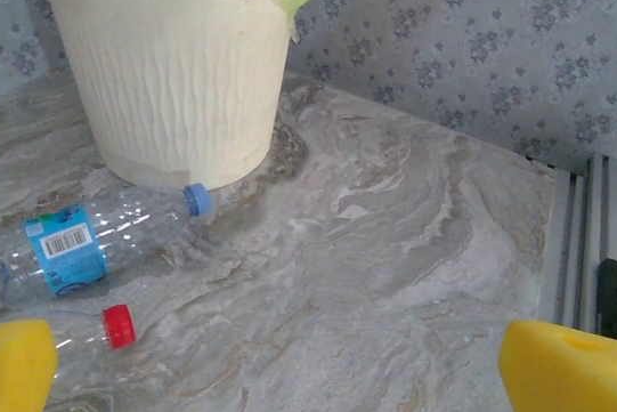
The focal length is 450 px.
> How much space is there between your fingertips and the bottle @ (50, 256)? (Unit: centimetres)
32.2 centimetres.
